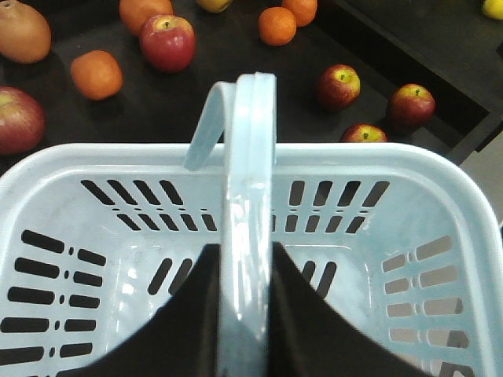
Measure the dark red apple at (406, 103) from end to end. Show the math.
Actual size ≈ 7.0 cm
Endpoints: (396, 91), (423, 124)
Size in pixels = √((423 − 396)² + (124 − 91)²) = 43 px
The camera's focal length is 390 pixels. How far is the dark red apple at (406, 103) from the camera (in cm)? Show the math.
Distance from the camera = focal length × actual size / size in pixels = 390 × 7.0 / 43 = 63.5 cm
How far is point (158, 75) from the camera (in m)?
0.683
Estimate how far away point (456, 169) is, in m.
0.210
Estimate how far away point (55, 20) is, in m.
0.728
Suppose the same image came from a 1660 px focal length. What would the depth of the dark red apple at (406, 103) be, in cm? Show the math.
Distance from the camera = focal length × actual size / size in pixels = 1660 × 7.0 / 43 = 270.2 cm
